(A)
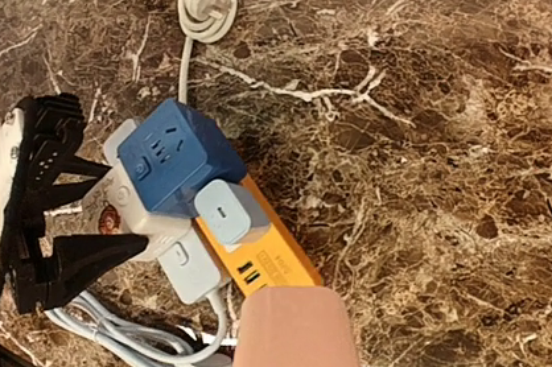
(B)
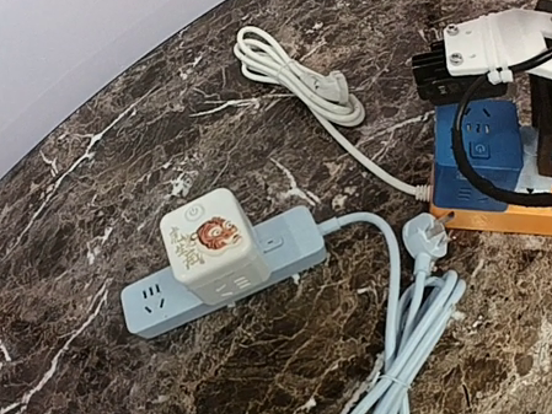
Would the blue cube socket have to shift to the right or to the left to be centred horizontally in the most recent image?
left

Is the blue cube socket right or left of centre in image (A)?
left

